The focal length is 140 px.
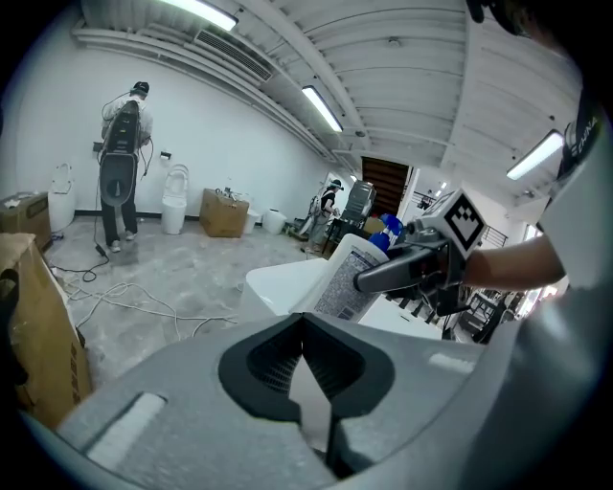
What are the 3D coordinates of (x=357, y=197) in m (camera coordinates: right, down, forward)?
(1.438, -1.242, 3.721)

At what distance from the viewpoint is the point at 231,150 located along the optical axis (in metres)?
2.451

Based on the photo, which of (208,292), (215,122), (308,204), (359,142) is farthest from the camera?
(308,204)

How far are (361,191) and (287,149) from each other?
228.0 cm

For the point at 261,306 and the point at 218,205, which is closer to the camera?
the point at 261,306

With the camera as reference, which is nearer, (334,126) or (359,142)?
(334,126)

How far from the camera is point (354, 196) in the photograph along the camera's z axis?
376.2 centimetres

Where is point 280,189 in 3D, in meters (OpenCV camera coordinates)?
(-0.689, -1.499, 3.834)

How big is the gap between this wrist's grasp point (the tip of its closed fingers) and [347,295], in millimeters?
70

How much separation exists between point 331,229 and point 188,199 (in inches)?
124.43

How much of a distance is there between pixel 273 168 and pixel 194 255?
110.83 inches

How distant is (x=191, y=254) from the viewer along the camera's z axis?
1507 mm

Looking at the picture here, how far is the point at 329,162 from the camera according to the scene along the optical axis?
4.962m

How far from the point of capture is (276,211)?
146.96 inches

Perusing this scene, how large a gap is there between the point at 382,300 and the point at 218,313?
1.224 meters

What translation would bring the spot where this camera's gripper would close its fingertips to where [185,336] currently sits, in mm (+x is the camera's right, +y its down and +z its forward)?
(-784, 555, 569)

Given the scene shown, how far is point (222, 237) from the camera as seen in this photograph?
228.6cm

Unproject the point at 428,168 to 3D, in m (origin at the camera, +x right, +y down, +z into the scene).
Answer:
(2.775, -1.669, 2.448)

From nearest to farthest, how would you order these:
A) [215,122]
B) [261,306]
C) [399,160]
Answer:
[261,306] → [215,122] → [399,160]

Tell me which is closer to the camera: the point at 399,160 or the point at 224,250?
the point at 224,250

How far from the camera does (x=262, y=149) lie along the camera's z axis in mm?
2946

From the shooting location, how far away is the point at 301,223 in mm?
4962

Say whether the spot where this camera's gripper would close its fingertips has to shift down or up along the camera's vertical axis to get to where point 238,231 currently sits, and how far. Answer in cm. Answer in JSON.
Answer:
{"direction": "up", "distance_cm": 26.8}

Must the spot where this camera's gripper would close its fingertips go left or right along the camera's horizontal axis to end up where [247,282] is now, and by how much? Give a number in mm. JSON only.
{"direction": "left", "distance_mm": 265}

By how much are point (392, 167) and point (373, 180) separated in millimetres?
744

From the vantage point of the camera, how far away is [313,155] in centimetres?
422.6

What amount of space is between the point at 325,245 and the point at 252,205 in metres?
2.044
